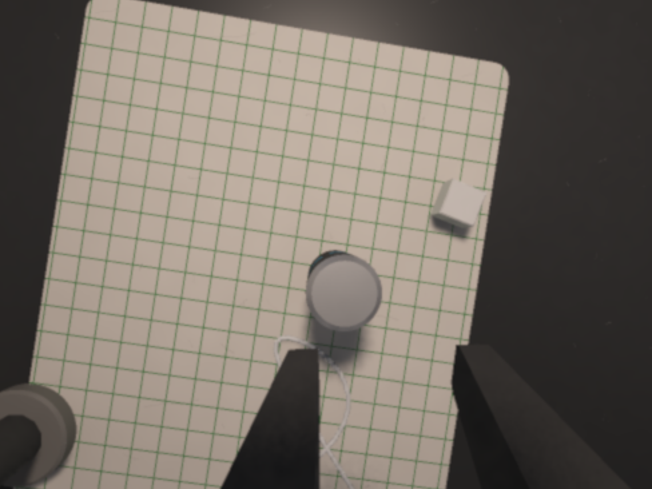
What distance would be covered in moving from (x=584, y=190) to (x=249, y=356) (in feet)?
1.221

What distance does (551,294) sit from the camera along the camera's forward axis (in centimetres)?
44.3

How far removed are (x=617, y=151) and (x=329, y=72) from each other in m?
0.300

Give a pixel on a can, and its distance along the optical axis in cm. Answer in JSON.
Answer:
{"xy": [342, 290], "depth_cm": 30.2}

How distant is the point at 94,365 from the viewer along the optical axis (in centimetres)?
43.1

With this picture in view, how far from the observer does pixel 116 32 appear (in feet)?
1.402

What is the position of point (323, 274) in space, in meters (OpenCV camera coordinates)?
(-0.001, 0.021, 0.302)

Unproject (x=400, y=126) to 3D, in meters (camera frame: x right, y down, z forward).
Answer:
(0.073, -0.116, 0.436)

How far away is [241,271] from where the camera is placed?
43.4cm

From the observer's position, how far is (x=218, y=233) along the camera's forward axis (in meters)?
0.433

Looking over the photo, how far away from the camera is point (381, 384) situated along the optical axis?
0.439 meters

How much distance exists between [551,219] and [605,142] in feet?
0.315

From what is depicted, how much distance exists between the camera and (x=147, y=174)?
430 mm

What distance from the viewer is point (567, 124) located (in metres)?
0.442

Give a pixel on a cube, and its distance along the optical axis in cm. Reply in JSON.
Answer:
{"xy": [458, 203], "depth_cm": 40.5}

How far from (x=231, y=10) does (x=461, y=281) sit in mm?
347
